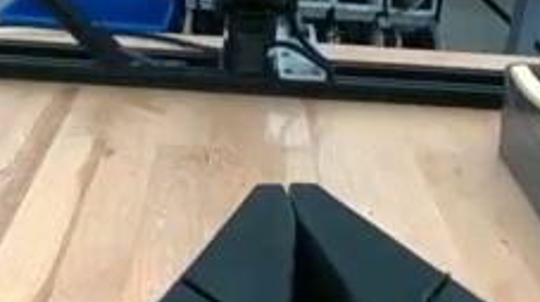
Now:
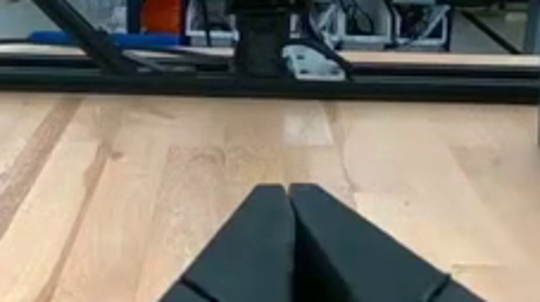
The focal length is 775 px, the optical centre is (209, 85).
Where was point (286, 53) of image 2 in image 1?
[272, 53]
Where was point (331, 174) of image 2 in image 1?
[305, 179]
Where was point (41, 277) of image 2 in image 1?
[40, 275]
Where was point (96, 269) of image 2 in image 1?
[89, 269]
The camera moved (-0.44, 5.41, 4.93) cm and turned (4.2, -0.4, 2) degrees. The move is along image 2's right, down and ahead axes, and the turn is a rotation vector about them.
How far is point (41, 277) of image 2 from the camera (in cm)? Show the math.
Same point in image 1: (40, 275)
Lens distortion: small
Corrected for the turn = (40, 275) rotated by (-4.2, 0.4, -2) degrees = (50, 342)
Shift in y = 342 - 277 = 65 px
Pixels from centre = 342 - 85 = 257 px
Depth = (focal length * move down - pixels from centre * move ahead) / shift = (775 * 5.41 - 257 * 4.93) / 65 = (4192.75 - 1267.01) / 65 = 2925.74 / 65 = 45.0 cm
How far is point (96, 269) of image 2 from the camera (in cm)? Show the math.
Same point in image 1: (89, 269)
Lens distortion: small
Corrected for the turn = (89, 269) rotated by (-4.2, 0.4, -2) degrees = (100, 334)
Shift in y = 334 - 269 = 65 px
Pixels from centre = 334 - 85 = 249 px
Depth = (focal length * move down - pixels from centre * move ahead) / shift = (775 * 5.41 - 249 * 4.93) / 65 = (4192.75 - 1227.57) / 65 = 2965.18 / 65 = 45.6 cm
